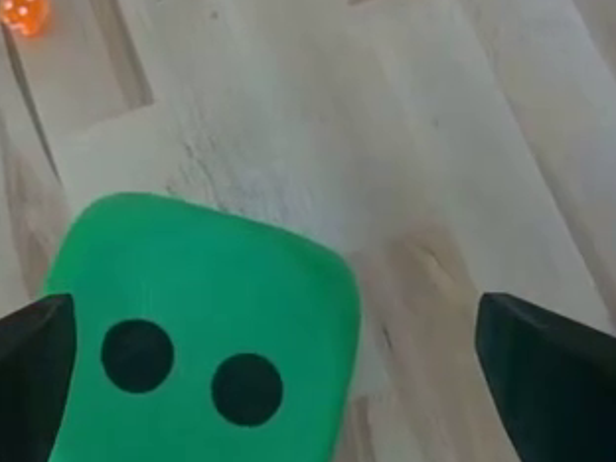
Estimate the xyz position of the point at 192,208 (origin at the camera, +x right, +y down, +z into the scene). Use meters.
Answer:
(-0.030, -0.006, 0.160)

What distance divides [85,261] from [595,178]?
0.662ft

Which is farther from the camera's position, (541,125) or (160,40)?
(541,125)

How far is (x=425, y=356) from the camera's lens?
0.240 m

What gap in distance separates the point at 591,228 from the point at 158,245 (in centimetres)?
17.9

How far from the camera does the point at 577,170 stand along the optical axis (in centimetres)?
26.4

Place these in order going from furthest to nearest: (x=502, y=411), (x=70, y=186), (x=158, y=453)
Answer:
(x=70, y=186) > (x=158, y=453) > (x=502, y=411)

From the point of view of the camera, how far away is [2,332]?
85mm

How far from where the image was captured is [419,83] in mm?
258

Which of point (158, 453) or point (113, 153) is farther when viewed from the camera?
point (113, 153)

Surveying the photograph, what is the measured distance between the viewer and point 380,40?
25.8 cm

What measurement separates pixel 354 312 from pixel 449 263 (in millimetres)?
91

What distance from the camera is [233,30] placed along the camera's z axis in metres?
0.248

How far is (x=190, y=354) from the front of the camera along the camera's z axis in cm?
14.9

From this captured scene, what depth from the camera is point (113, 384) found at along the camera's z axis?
0.145m

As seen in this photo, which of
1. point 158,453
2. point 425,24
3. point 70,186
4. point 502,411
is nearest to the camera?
point 502,411

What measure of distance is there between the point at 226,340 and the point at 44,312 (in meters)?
0.063

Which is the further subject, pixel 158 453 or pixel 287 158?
pixel 287 158

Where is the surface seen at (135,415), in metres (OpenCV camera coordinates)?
(-0.040, 0.042, 0.144)

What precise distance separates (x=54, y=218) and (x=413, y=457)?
0.154m

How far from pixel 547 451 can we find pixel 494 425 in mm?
154

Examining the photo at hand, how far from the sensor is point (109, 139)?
23.2 cm

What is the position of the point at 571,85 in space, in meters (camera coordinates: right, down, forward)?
(0.104, -0.059, 0.270)
